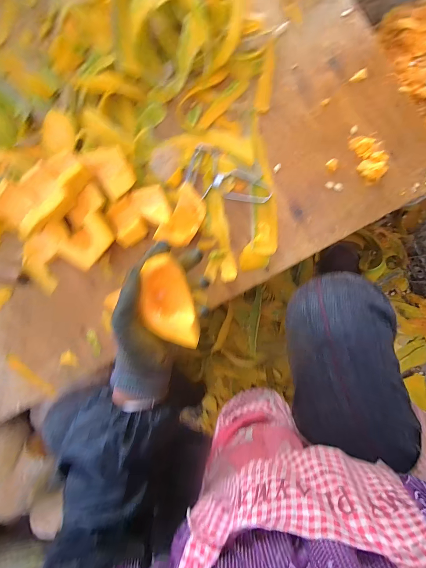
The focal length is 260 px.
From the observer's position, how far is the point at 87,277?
475mm

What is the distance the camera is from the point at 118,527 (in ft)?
0.884

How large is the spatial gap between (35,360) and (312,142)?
2.092 ft

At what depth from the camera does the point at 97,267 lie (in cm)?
47.5

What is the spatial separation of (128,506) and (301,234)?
435mm

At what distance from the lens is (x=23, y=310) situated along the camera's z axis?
19.73 inches

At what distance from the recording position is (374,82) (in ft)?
1.385

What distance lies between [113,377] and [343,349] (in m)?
0.256

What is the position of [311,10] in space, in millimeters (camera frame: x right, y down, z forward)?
(160, -448, 429)

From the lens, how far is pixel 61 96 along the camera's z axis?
1.545ft

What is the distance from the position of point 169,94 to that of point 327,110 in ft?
0.884

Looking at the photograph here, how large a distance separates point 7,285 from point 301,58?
656mm

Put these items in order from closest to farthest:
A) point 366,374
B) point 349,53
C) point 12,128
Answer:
point 366,374, point 349,53, point 12,128

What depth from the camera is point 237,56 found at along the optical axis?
1.417ft

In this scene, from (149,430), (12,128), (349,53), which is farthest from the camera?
(12,128)

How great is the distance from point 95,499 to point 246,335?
0.417 m

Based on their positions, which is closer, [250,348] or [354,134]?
[354,134]

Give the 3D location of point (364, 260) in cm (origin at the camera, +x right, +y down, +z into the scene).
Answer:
(39.0, -6.2, 67.6)

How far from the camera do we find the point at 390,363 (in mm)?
292

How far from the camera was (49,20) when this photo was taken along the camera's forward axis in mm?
480

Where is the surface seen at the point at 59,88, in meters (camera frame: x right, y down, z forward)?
(-0.277, -0.354, 0.474)

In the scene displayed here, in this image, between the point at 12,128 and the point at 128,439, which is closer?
the point at 128,439
